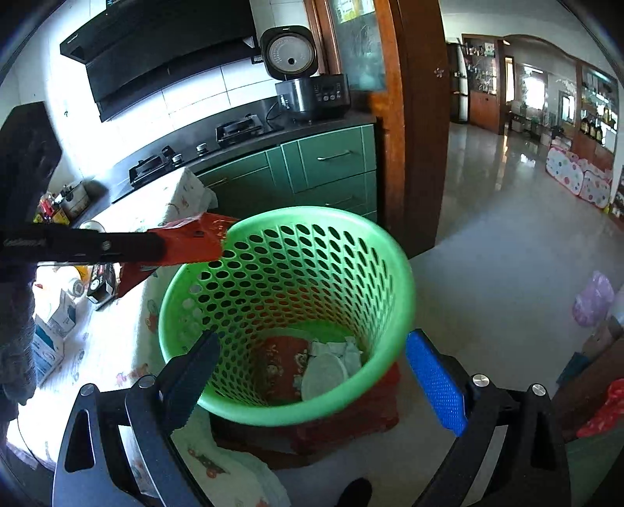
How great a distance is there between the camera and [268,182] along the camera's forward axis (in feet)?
2.739

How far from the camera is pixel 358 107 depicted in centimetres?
90.9

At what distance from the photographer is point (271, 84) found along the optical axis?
99.2 centimetres

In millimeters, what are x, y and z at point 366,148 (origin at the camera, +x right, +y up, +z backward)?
(224, 475, -870)

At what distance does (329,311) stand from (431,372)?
1.099 feet

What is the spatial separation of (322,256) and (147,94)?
4.009ft

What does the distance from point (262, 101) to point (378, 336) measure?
4.157ft

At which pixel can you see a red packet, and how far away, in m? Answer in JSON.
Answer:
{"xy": [283, 361], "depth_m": 0.347}

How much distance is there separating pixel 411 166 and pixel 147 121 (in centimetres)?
130.3

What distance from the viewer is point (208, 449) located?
0.609ft

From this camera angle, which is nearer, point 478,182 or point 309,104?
point 309,104

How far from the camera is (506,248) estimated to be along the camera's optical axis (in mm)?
1152

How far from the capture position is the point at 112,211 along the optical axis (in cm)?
53.2

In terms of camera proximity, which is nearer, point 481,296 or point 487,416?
point 487,416

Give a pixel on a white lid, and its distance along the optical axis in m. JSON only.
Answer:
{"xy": [324, 376], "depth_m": 0.302}

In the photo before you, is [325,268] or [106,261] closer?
[106,261]

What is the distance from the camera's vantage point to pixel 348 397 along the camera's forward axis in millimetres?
142

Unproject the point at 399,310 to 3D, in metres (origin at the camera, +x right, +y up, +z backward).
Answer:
(0.072, -0.036, -0.183)

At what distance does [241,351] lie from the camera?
354mm
